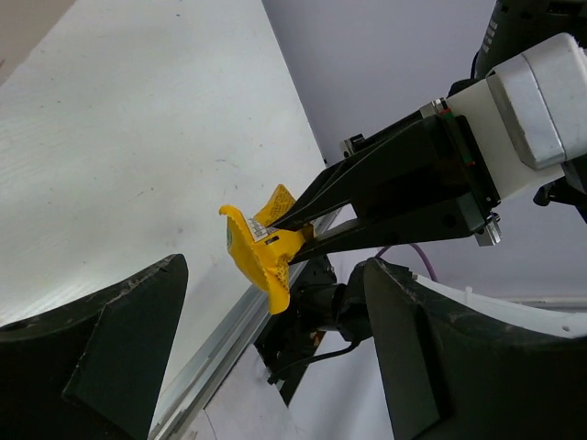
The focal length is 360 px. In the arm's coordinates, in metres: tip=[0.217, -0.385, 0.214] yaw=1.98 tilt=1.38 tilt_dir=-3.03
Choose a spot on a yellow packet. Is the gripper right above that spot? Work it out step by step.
Yellow packet: pixel (261, 251)
Spot straight below the gripper: (51, 296)
Gap right in the picture ≈ 0.030 m
Gap up in the picture ≈ 0.016 m
Picture right, in the arm's axes = (cos(yaw), sin(yaw)) = (cos(1.98), sin(1.98)) = (-0.398, 0.917)
Picture up, in the arm's axes = (-sin(yaw), cos(yaw)) = (-0.917, -0.398)
Move = gap right × picture right + gap up × picture up = 0.030 × (-0.398, 0.917) + 0.016 × (-0.917, -0.398) = (-0.027, 0.021) m
Target = tip + move = (0.217, -0.385) + (-0.027, 0.021) = (0.190, -0.364) m
Distance to move = √((-0.027)² + 0.021²) = 0.034 m
Lined up (within 0.02 m)? 0.034 ≥ 0.02, so no
